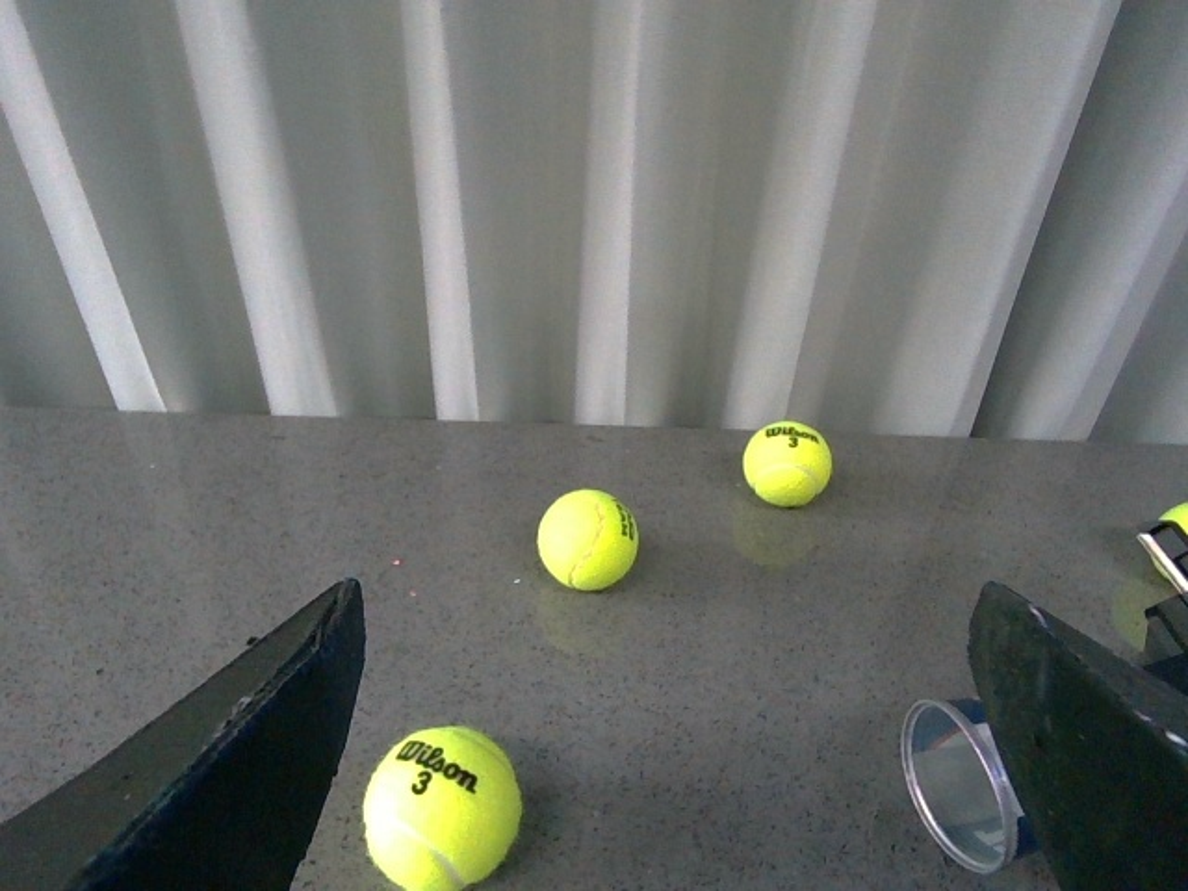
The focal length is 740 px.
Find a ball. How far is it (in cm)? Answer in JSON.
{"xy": [442, 806], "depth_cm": 30.6}
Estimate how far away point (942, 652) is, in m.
0.48
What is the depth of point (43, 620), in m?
0.46
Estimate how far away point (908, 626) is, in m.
0.50
